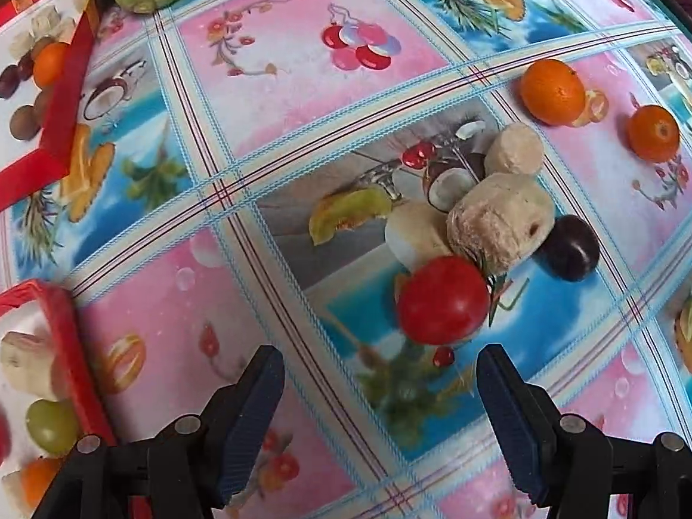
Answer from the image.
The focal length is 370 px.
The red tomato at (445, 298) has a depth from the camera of 12.3 centimeters.
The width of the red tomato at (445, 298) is 3.4 centimeters.
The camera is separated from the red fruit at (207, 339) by 13.6 centimeters.
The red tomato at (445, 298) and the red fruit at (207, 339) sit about 9.6 centimeters from each other.
